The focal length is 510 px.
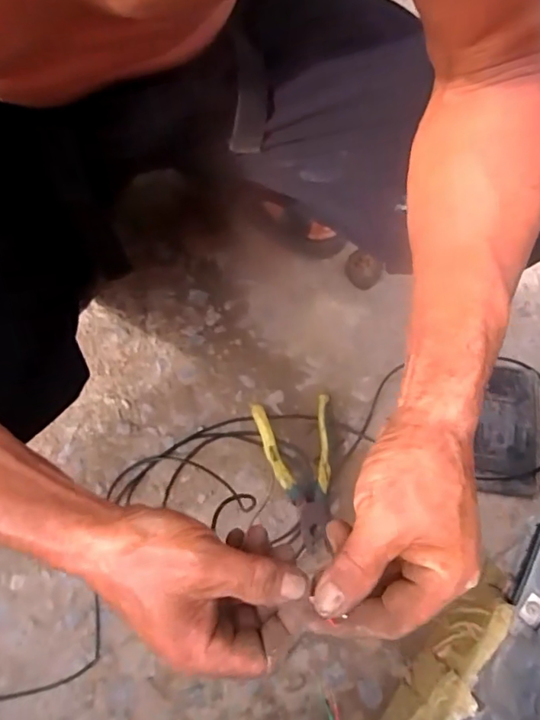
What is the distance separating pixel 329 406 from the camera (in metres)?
0.691

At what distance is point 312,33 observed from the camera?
0.434 meters

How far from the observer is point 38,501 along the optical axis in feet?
0.958

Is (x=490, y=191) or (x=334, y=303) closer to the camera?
(x=490, y=191)

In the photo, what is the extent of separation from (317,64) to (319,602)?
409mm

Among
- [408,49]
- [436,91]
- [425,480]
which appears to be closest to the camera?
[425,480]

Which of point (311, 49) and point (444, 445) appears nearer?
point (444, 445)

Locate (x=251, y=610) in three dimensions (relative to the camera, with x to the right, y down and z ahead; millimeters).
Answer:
(-11, 150, 308)

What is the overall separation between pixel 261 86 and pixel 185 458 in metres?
0.437

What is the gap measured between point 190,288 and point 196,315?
0.038m

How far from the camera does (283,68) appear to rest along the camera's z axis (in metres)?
0.431

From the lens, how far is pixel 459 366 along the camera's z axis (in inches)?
11.32

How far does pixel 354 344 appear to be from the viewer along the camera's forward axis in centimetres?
71.8

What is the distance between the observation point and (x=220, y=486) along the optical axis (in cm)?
67.0

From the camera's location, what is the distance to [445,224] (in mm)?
322

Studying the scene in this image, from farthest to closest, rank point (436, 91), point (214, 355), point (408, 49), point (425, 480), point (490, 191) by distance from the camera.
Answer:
1. point (214, 355)
2. point (408, 49)
3. point (436, 91)
4. point (490, 191)
5. point (425, 480)

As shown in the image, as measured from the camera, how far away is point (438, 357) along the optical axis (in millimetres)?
296

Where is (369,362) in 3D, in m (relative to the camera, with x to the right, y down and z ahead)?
(0.137, 0.004, 0.709)

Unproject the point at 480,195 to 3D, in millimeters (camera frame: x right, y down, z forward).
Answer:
(128, -100, 312)

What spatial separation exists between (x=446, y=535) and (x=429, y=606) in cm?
3.7

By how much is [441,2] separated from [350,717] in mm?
671

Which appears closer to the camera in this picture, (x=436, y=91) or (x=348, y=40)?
(x=436, y=91)
